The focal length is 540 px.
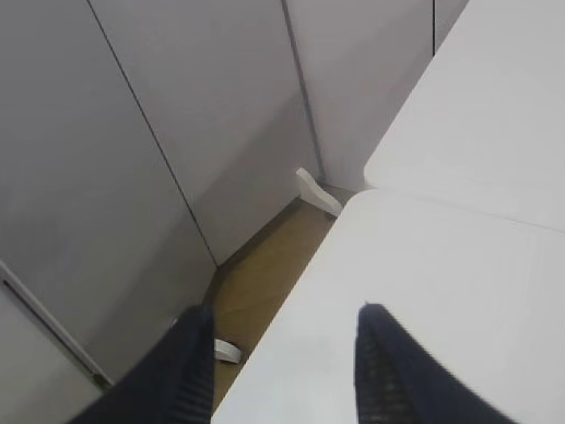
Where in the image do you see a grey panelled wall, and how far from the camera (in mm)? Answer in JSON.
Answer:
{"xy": [89, 121], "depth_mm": 872}

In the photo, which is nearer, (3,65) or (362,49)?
(3,65)

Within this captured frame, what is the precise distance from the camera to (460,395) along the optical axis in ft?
0.273

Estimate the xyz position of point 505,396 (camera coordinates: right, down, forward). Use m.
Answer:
(0.149, 0.123, 0.367)

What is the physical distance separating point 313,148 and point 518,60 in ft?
2.686

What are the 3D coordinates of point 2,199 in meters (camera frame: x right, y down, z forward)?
(-0.389, -0.018, 0.748)

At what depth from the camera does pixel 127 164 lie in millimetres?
967

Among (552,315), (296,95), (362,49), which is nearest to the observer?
(552,315)

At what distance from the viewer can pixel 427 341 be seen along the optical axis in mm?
404

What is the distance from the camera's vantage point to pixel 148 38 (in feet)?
3.043

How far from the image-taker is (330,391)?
393 millimetres

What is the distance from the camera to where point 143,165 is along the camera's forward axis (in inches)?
39.67

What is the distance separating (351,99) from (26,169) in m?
0.748

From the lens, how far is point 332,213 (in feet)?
4.709

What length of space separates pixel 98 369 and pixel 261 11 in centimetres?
76.0

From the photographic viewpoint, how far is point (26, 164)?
2.546 ft

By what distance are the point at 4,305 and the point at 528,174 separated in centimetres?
70.3

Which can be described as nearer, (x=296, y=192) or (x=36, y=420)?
(x=36, y=420)
